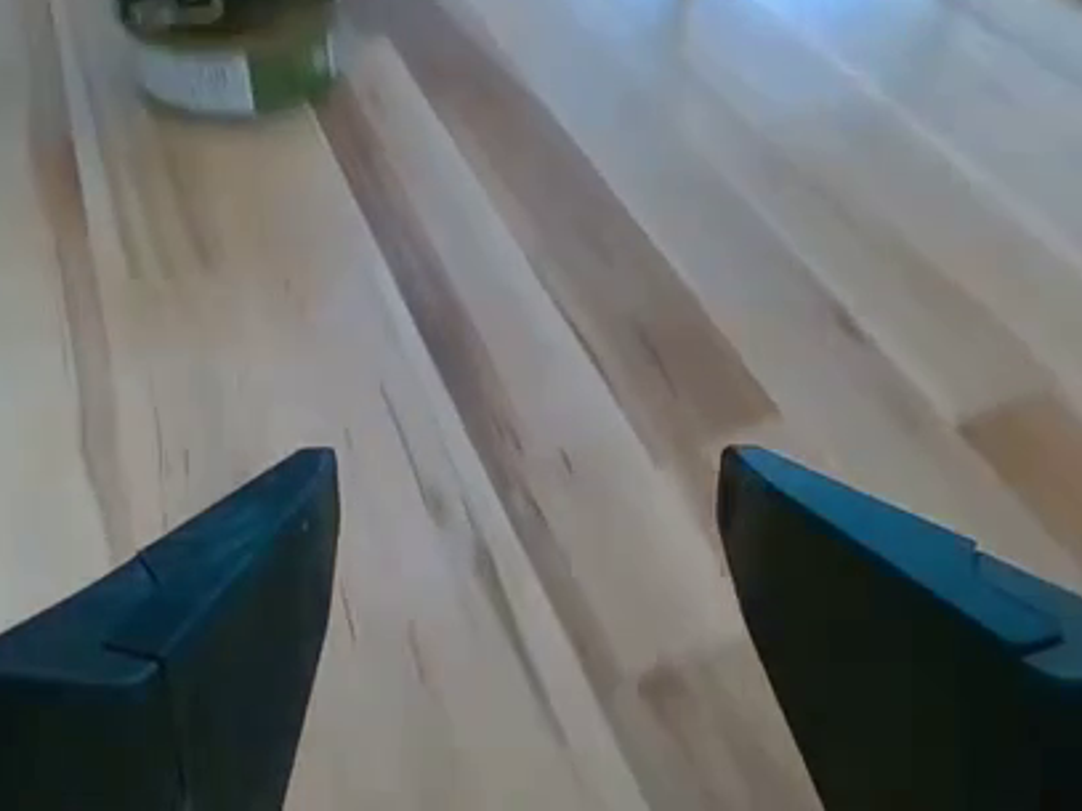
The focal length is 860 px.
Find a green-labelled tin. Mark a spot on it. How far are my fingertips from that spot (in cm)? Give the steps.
Where the fingertips would meet: at (544, 479), depth ≈ 10.9 cm
Green-labelled tin: at (245, 65), depth ≈ 31.2 cm
Ahead = object depth - fingertip depth = 31.2 - 10.9 = 20.3 cm
Right of the fingertips ≈ -8.9 cm
Down from the fingertips ≈ -11.5 cm
Total distance = √(ahead² + right² + down²) = √(20.3² + (-8.9)² + (-11.5)²) = 25.0 cm
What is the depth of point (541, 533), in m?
0.22
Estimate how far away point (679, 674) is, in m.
0.20
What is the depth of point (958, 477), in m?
0.23
